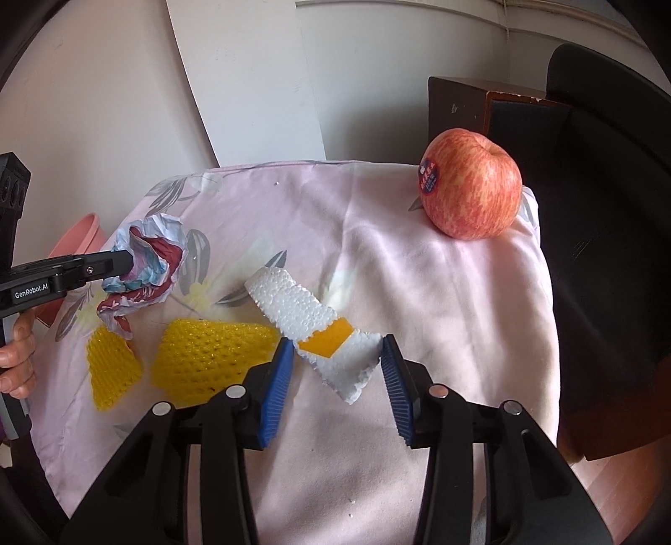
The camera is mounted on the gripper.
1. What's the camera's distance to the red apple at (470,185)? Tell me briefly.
Maybe 13.7 cm.
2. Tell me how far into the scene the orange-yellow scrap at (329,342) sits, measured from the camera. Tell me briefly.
Roughly 11.8 cm from the viewpoint.
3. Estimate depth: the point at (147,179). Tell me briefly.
57.4 cm.
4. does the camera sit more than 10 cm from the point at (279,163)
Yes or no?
yes
